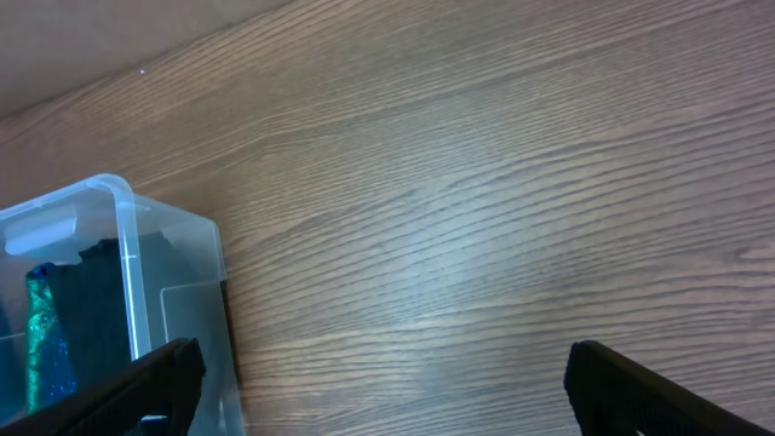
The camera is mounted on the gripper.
Operator: How far is the container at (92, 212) from my fingertips?
Robot: My estimate: 36.8 cm.
